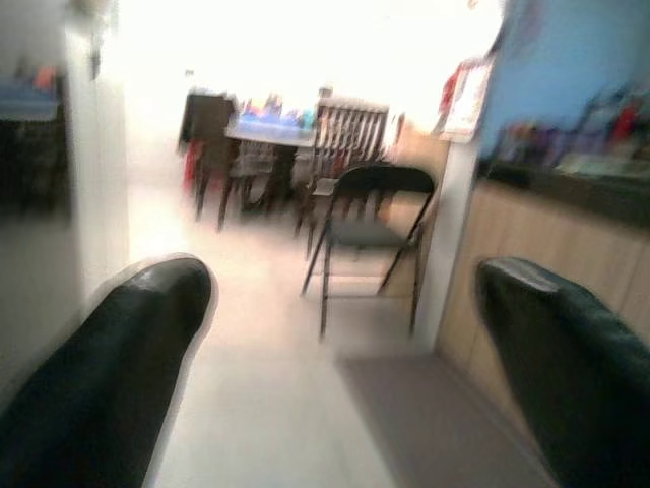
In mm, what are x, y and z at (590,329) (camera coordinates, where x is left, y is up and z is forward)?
(-44, -15, 68)

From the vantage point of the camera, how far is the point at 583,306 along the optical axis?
0.071 m

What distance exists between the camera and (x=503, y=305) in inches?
3.56

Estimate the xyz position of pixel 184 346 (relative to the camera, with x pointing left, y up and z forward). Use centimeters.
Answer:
(3.0, -2.3, 8.7)

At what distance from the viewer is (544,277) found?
0.081 m

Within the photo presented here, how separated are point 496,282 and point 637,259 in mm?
1040

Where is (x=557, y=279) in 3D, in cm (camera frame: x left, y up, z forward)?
(-4.5, -0.8, 7.9)

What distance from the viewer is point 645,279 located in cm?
88.6

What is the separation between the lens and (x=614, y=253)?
3.110ft

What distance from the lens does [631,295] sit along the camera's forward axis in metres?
0.913

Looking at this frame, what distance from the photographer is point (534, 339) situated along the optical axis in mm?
79

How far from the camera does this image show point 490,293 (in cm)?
9.5

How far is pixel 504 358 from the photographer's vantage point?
0.092 metres
